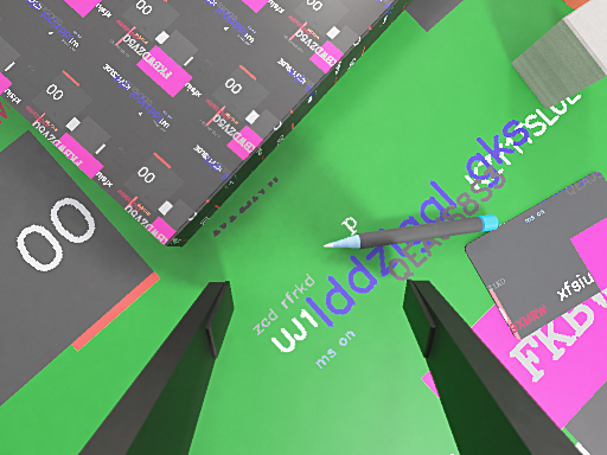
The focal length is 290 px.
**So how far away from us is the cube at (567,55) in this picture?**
Approximately 131 millimetres.

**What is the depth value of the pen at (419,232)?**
It's roughly 138 millimetres from the lens.

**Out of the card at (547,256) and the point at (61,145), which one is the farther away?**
the card at (547,256)

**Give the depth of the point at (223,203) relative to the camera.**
It's about 144 millimetres away.

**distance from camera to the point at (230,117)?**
Looks like 128 millimetres.

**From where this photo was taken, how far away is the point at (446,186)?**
Roughly 149 millimetres from the viewpoint.

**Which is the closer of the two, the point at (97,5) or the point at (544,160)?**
Pretty sure it's the point at (97,5).

